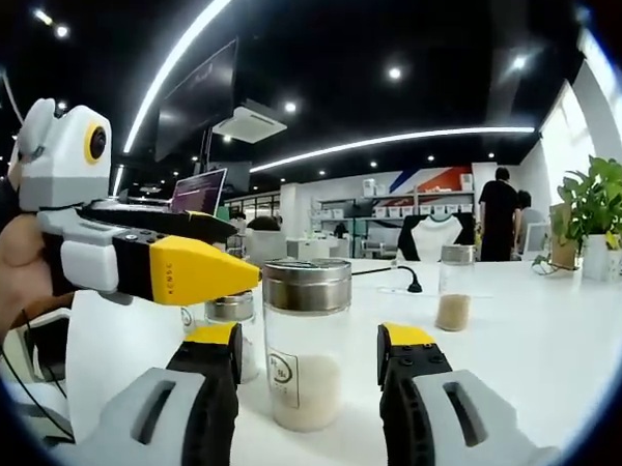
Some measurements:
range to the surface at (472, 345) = 190 mm
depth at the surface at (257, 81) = 2425 mm
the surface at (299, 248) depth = 3539 mm
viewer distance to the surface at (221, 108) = 569 mm
